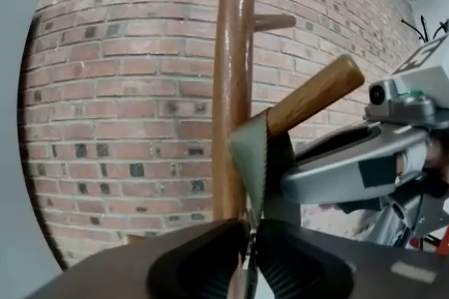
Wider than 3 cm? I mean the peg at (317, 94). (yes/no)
No
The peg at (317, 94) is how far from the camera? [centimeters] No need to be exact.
7
